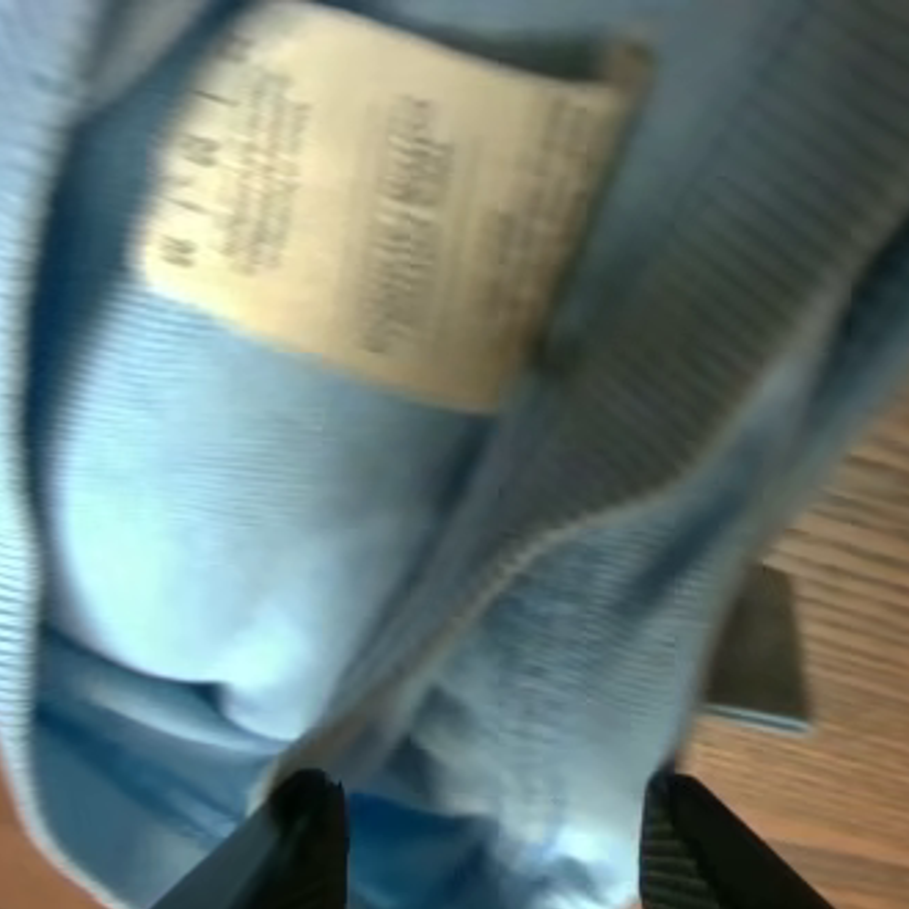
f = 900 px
Compared with the fingertips, the cloth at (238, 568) sits off to the side by 2.9 centimeters left.
The cloth lies ahead of the gripper tips, along the gripper axis, by 1.7 centimeters.
Relative to where the jaws point in the wrist view, the cloth is 2.1 centimeters up.
